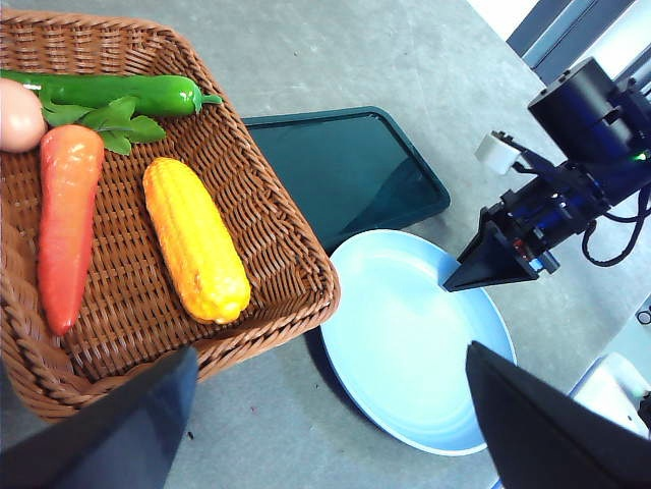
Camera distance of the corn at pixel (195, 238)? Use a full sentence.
From where the picture was taken, the corn at pixel (195, 238) is about 304 mm away.
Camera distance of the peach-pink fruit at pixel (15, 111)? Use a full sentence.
From where the picture was taken, the peach-pink fruit at pixel (15, 111) is about 300 mm away.
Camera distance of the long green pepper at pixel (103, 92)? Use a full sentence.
From where the picture was taken, the long green pepper at pixel (103, 92) is about 344 mm away.
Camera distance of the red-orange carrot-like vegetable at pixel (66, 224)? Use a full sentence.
From where the picture was taken, the red-orange carrot-like vegetable at pixel (66, 224) is about 283 mm away.
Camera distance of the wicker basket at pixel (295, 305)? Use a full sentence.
From where the picture was taken, the wicker basket at pixel (295, 305) is about 319 mm away.
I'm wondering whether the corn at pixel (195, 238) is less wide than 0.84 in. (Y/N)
N
